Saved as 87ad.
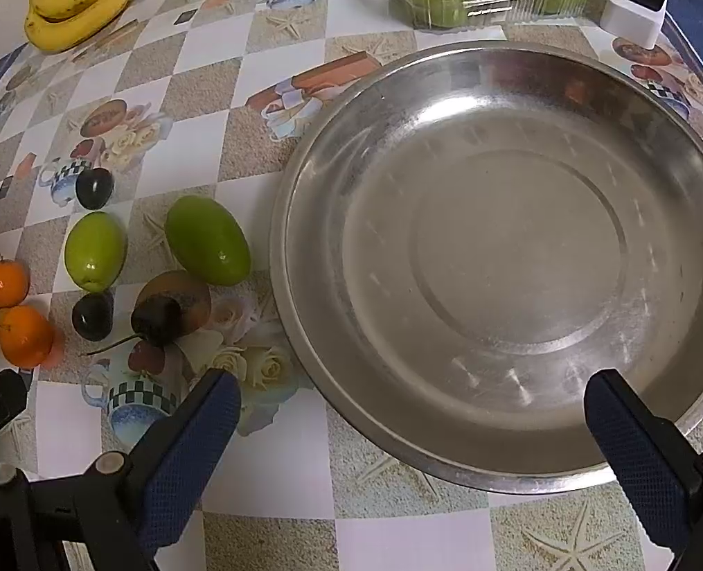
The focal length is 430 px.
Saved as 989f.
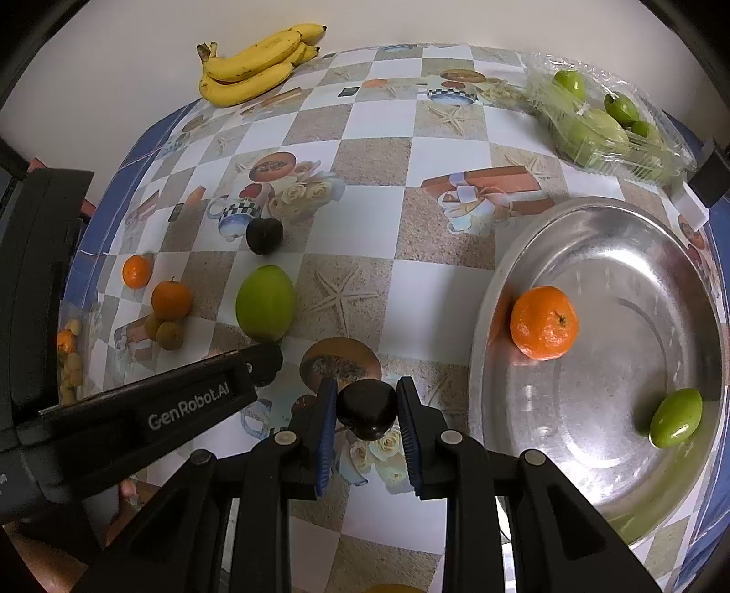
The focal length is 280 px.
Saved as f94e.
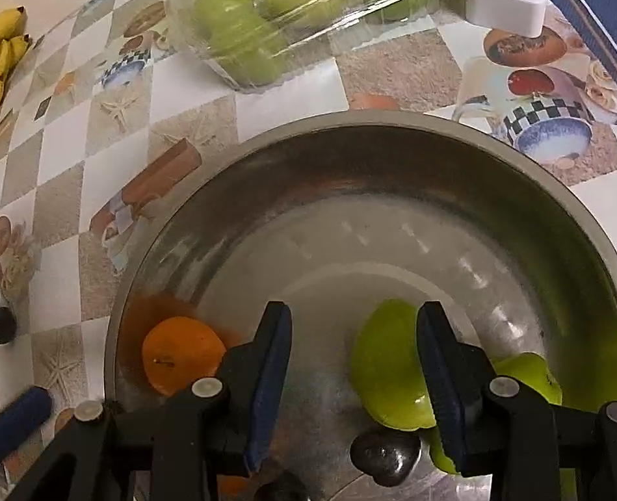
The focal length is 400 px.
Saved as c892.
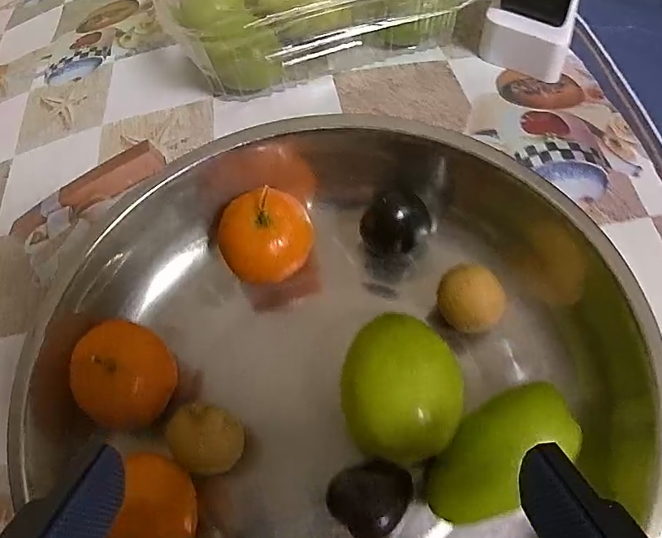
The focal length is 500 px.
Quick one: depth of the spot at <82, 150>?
0.251 m
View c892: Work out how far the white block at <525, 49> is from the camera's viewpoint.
0.239 m
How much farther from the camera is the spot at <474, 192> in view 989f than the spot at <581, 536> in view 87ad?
0.037 m
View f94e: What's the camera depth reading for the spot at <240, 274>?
0.197 m
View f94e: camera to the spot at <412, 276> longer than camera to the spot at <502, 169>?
yes
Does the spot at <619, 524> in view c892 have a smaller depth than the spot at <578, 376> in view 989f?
yes
